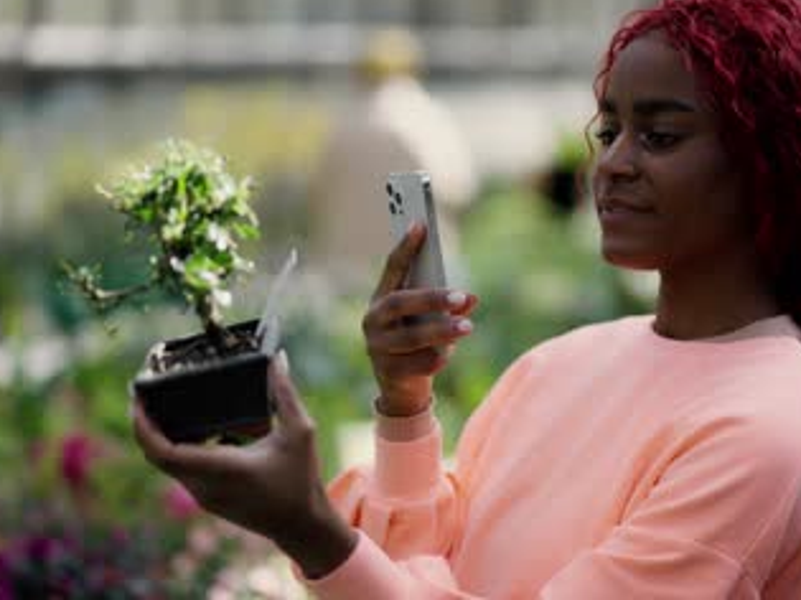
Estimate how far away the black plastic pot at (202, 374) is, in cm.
203.5
